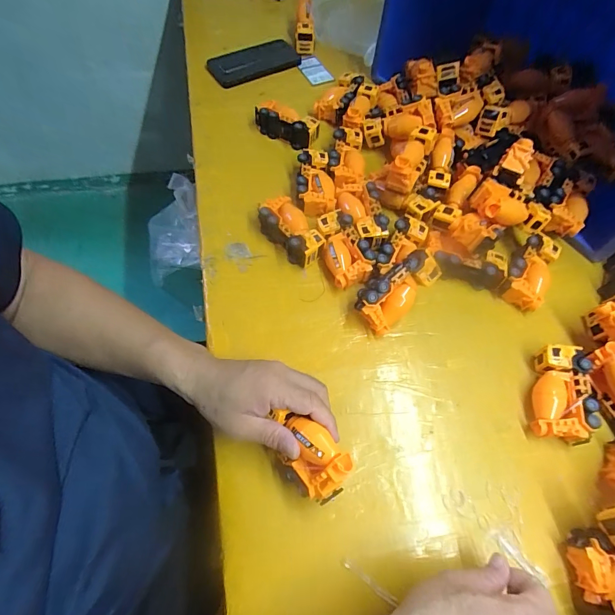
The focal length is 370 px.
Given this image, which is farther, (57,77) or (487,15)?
(57,77)

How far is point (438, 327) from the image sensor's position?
46.6 centimetres

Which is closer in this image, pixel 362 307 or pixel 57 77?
pixel 362 307

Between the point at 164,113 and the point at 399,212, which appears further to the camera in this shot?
the point at 164,113

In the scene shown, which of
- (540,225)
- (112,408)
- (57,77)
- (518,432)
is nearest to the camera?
(112,408)

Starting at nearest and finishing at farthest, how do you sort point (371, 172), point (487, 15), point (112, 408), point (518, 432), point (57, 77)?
point (112, 408) → point (518, 432) → point (371, 172) → point (487, 15) → point (57, 77)

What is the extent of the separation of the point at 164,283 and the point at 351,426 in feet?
2.99

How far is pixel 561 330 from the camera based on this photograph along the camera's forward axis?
47.3 centimetres

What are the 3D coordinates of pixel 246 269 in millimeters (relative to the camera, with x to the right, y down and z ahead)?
(-80, -49, 490)

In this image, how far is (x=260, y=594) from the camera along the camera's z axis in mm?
332

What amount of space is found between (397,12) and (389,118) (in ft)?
0.87

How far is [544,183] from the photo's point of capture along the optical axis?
0.53 m

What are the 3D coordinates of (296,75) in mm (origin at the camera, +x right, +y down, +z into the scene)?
(-20, -433, 706)

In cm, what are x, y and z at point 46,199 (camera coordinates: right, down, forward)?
(-97.1, -40.1, 140.5)

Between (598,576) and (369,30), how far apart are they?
0.99 m

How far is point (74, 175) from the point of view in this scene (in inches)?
53.39

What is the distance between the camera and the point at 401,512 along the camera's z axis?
1.196 feet

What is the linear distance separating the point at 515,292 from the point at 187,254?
0.77m

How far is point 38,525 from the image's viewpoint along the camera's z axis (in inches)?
9.37

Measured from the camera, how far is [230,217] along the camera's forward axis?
1.827 feet

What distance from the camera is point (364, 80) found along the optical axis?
633mm

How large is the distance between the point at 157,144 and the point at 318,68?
848 millimetres

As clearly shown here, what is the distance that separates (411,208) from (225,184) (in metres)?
0.28
